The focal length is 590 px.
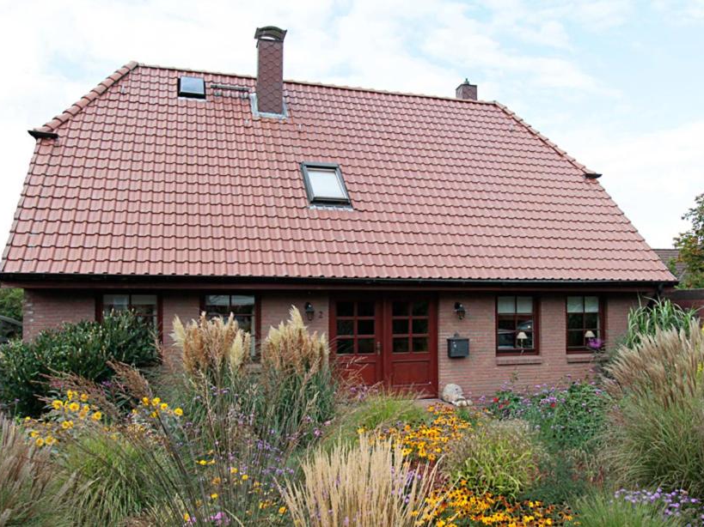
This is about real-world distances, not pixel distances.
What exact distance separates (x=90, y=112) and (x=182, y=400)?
26.3ft

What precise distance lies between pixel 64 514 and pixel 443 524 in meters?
2.35

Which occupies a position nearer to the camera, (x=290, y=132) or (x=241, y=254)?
(x=241, y=254)

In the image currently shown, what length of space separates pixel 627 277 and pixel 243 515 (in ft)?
33.7

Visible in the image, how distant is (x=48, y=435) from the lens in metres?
4.77

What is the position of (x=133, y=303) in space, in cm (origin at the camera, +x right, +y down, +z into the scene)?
(-357, 65, 957)

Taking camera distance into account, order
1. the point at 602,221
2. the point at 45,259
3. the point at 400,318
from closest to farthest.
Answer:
the point at 45,259 < the point at 400,318 < the point at 602,221

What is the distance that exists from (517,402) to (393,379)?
243 cm

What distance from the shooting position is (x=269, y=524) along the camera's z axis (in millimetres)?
3507

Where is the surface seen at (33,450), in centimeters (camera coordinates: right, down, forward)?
(-197, 115, 362)

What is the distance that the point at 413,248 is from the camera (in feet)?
35.6

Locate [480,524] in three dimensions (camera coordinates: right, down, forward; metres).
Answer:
(0.99, 2.01, 4.53)

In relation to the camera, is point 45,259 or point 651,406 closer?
point 651,406

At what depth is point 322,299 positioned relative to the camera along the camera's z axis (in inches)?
406

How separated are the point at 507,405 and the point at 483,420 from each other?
2107 mm

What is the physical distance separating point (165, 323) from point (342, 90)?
7.85 m

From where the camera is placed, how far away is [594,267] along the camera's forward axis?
38.1 feet

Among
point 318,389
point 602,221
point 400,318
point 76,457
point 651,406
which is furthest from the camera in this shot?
point 602,221

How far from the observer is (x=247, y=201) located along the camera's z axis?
10.8 m

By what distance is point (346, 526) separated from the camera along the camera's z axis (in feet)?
9.77

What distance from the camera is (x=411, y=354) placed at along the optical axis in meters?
10.8

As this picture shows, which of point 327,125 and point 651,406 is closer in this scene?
point 651,406

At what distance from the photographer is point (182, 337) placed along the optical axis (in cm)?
633
